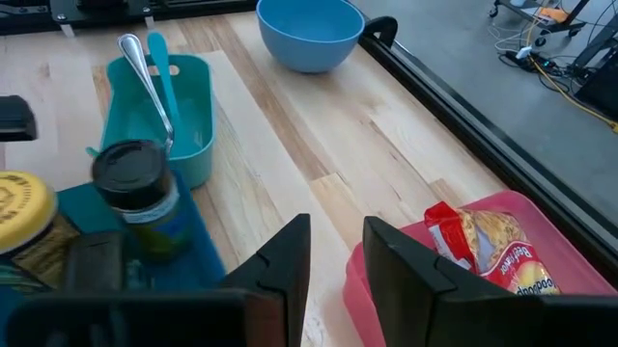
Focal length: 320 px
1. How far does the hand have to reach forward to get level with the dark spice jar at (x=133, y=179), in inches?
That'd be 3.0 in.
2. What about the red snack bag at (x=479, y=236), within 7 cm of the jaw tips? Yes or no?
no
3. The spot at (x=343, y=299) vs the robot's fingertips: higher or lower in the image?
In the image, the spot at (x=343, y=299) appears lower than the robot's fingertips.
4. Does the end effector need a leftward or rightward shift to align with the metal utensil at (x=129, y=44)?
Left.
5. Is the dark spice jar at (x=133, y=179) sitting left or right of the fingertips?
It's left for the dark spice jar at (x=133, y=179).
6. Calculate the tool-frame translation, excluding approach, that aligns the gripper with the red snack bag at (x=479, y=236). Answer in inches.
It's 4.3 in right and 2.4 in down in the gripper's frame.
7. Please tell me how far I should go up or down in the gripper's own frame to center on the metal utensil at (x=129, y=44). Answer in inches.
Shift 2.7 in up.
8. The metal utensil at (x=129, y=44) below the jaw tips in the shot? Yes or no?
No.
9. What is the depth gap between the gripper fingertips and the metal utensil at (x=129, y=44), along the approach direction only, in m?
Estimated 0.269 m.
